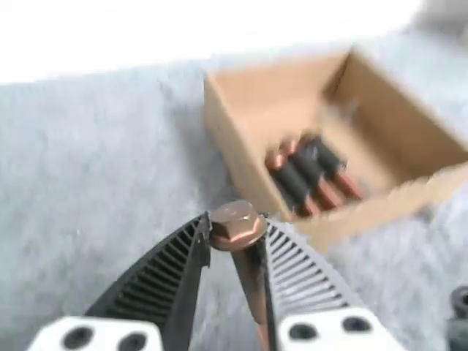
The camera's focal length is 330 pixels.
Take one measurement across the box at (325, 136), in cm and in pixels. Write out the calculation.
Real size: about 15.8 cm
Edge pixels: (231, 177), (414, 98)
Apparent size = sqrt((414 - 231)^2 + (177 - 98)^2) = 199 px
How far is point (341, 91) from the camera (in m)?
0.333
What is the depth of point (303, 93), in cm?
32.7
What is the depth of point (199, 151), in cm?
29.7
